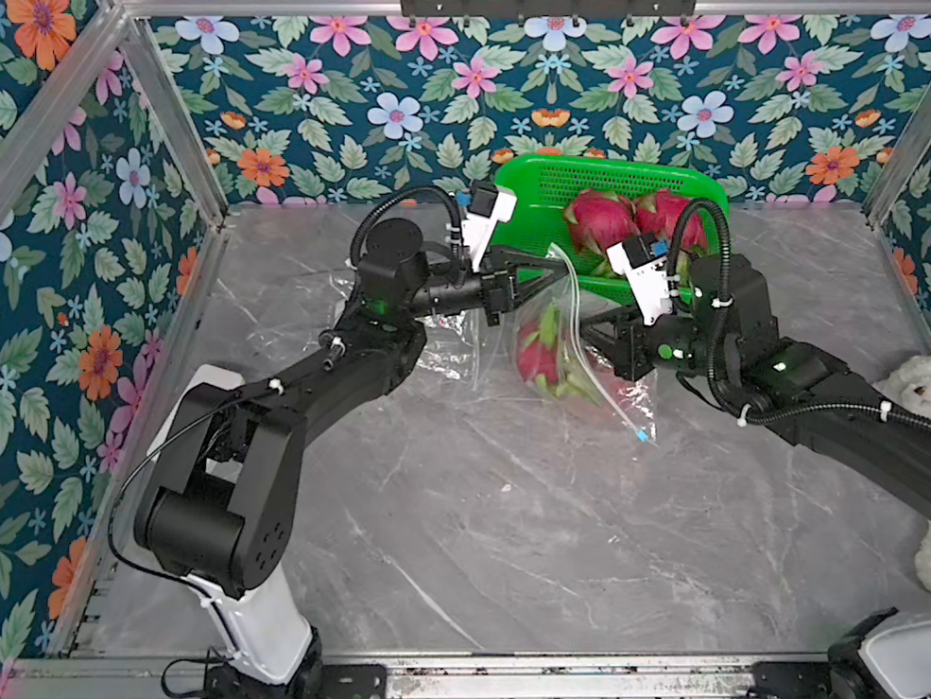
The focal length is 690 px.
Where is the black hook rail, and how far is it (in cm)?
(521, 8), 92.9 cm
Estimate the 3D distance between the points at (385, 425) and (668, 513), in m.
0.40
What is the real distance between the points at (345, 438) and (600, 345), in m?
0.41
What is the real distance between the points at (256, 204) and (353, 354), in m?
0.71
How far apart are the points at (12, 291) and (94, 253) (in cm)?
15.9
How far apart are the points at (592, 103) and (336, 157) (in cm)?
43.6
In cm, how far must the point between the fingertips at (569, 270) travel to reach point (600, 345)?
9.0
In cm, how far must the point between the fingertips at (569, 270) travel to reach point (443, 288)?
14.2
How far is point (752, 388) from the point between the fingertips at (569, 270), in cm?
24.3
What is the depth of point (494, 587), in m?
0.83
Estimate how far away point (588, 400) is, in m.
0.77
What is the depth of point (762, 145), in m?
1.16
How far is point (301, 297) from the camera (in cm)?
110.3
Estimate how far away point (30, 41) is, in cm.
81.0
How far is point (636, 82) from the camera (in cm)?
107.3
